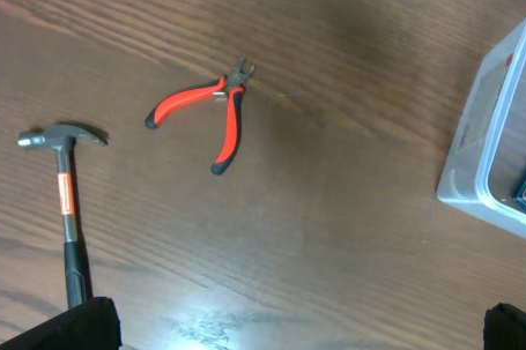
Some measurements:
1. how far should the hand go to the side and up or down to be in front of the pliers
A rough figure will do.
7 centimeters to the left; 1 centimeter up
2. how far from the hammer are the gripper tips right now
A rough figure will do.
about 32 centimeters
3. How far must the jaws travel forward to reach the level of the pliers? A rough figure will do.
about 29 centimeters
